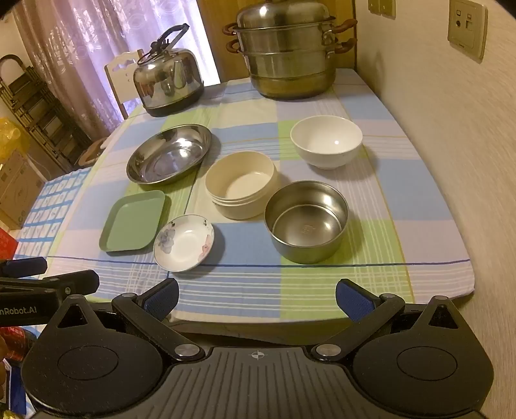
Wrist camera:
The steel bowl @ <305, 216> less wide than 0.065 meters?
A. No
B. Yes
A. No
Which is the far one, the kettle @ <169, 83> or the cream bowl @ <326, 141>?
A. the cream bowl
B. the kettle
B. the kettle
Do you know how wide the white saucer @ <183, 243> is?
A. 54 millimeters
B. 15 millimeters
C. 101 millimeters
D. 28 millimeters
C. 101 millimeters
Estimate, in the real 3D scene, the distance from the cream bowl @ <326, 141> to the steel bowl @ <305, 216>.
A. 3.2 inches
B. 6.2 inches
B. 6.2 inches
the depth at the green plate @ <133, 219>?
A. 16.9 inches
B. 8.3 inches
A. 16.9 inches
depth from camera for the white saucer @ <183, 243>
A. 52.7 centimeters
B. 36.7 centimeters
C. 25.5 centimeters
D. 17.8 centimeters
B. 36.7 centimeters
